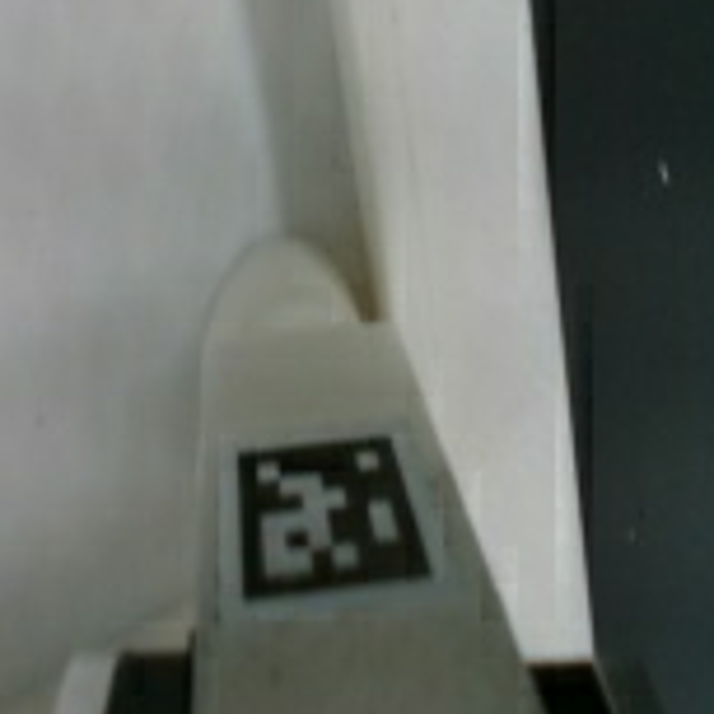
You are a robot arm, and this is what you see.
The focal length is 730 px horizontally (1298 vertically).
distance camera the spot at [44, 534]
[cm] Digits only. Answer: 14.2
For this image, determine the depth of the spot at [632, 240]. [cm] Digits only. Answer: 15.4
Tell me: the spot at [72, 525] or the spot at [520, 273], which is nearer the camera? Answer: spot at [520, 273]
